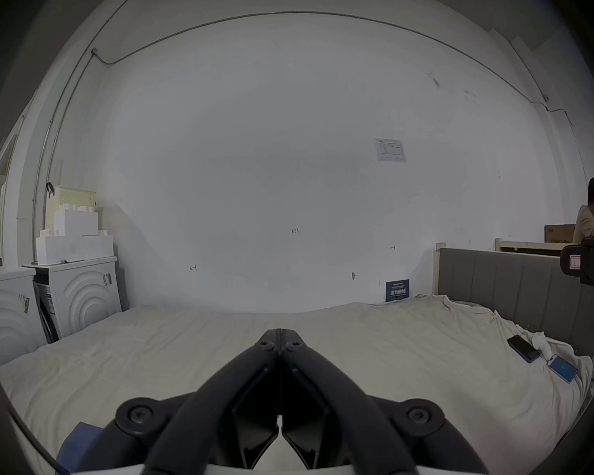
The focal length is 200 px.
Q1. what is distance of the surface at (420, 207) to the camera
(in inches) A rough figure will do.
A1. 48 inches from the camera.

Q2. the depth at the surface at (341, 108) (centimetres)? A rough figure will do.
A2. Looks like 119 centimetres.

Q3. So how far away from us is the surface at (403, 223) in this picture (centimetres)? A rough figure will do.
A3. Depth: 121 centimetres.

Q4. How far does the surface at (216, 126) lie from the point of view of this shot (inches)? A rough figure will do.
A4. Somewhere near 45 inches.

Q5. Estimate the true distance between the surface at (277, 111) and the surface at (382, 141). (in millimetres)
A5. Estimated: 720 millimetres.

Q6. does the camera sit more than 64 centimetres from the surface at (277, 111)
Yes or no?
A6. yes

